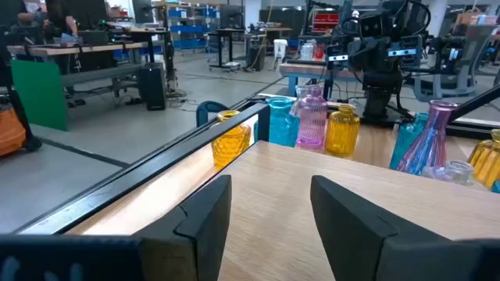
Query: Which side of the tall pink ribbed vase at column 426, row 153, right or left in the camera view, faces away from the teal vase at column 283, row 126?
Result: right
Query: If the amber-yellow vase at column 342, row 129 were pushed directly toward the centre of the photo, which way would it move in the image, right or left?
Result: left
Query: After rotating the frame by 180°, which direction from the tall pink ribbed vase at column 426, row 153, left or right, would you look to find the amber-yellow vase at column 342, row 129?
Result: right
